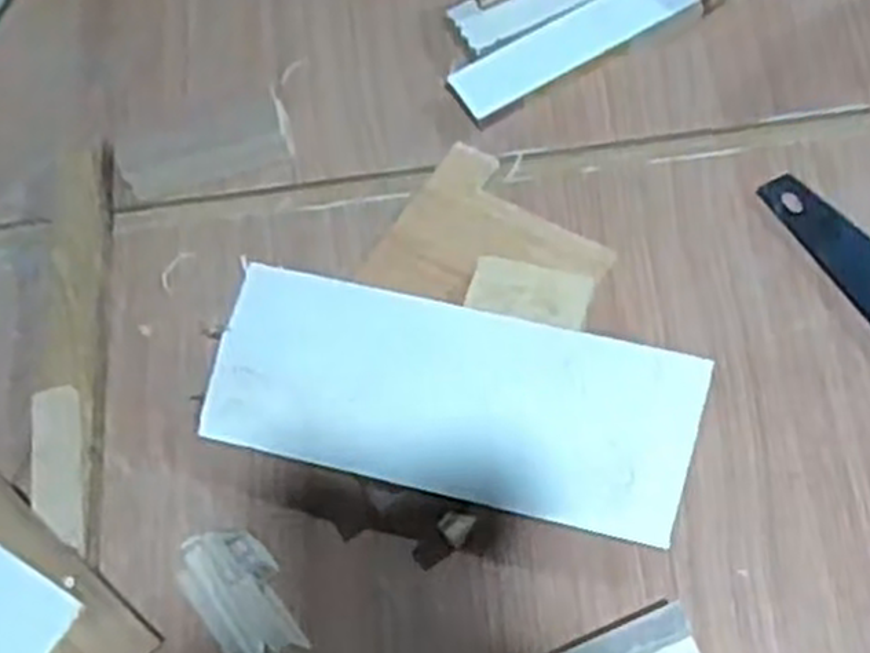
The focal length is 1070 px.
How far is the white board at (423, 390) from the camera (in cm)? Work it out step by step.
Edge pixels: (219, 338), (694, 455)
Physical span ≈ 30.9 cm
Span in the image = √((694 − 219)² + (455 − 338)²) = 489 px
Distance from the camera = focal length × physical span ÷ span in the image = 1070 × 30.9 ÷ 489 = 67.6 cm
